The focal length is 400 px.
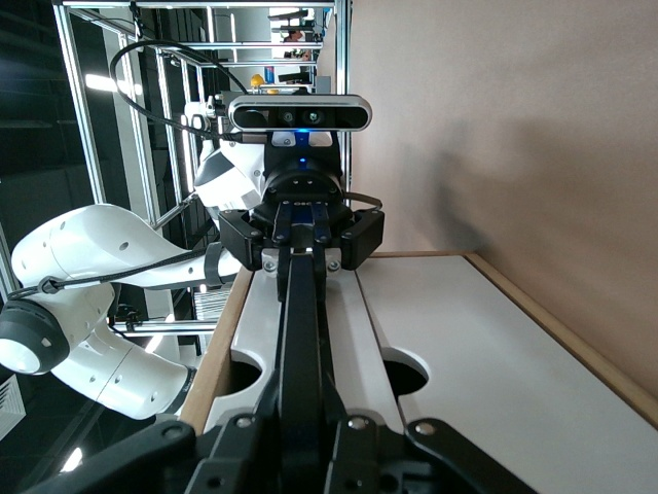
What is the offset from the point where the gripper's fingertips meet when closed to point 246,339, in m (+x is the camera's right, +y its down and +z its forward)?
(-0.035, -0.012, 0.048)

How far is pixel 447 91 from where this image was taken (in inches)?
16.58

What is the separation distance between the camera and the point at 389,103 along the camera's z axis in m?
0.706

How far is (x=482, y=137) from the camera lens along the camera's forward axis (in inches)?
13.42

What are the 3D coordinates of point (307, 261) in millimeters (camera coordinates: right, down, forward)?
(-13, 7, 224)

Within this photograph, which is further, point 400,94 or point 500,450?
point 400,94

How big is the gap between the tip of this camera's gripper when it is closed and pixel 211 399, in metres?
0.041

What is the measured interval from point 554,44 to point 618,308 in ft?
0.522

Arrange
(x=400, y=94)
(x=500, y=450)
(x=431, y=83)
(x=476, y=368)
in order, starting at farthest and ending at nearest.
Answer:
(x=400, y=94), (x=431, y=83), (x=476, y=368), (x=500, y=450)

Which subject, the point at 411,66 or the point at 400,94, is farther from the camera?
the point at 400,94

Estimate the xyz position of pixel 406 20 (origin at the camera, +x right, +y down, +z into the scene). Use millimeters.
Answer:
(108, -330, 570)

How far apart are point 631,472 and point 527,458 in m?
0.035

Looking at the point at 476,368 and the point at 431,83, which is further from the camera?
the point at 431,83

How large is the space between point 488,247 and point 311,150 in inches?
6.72

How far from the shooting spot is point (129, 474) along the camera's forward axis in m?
0.094

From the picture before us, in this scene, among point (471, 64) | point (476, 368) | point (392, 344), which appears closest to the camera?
point (476, 368)

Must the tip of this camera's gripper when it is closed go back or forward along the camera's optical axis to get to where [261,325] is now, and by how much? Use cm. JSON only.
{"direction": "forward", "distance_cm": 6.0}

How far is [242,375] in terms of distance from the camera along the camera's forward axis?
0.683 feet

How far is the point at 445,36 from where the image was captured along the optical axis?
419mm

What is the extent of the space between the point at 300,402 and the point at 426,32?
1.618 ft

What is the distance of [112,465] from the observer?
0.094 meters

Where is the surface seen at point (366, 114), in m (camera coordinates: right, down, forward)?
(0.026, -0.101, 0.299)

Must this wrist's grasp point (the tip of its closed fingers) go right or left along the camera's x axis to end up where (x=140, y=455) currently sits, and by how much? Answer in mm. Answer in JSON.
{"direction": "left", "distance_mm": 38}

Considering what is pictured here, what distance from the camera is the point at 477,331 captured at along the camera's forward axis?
0.233 m

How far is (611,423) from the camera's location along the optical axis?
16.4 cm

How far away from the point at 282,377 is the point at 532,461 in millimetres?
100

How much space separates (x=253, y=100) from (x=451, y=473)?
26.4cm
